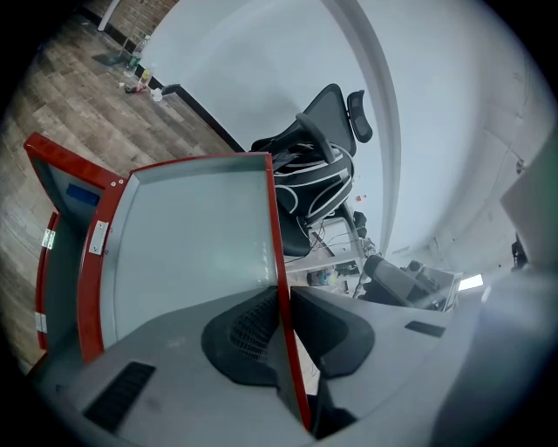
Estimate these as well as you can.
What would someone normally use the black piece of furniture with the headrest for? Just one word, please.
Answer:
Sitting
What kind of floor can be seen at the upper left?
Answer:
Wood-look planks
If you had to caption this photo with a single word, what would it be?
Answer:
Gripping
Which of the point at pixel x=192, y=244 and the spot at pixel x=286, y=158 is at the front, depth-wise?
Answer:
The point at pixel x=192, y=244.
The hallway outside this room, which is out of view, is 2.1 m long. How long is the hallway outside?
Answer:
2.1 m
